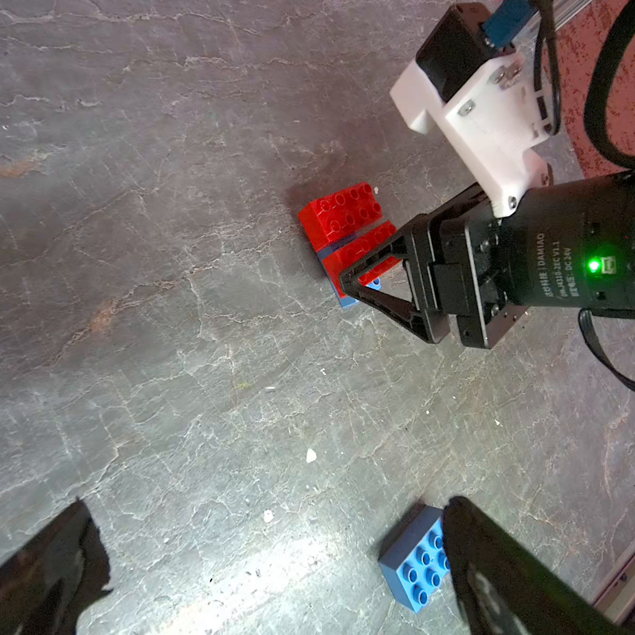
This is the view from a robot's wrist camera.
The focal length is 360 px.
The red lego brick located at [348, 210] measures 3.2 cm across.
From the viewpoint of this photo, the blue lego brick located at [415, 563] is 25.8 cm away.
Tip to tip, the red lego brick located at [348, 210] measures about 6.3 cm.
